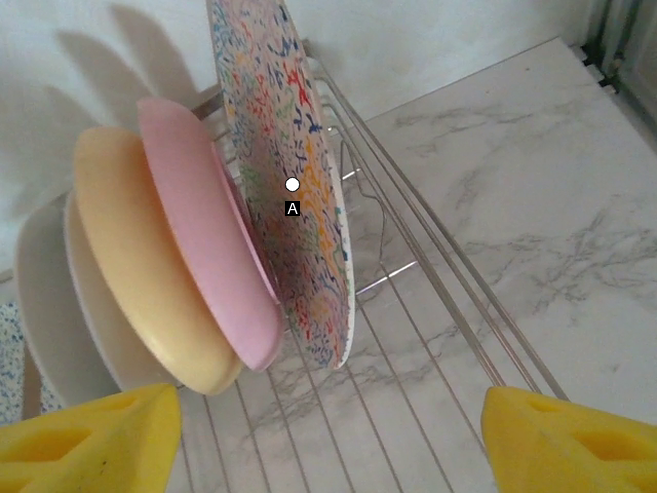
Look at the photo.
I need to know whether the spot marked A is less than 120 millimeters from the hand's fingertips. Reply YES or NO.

NO

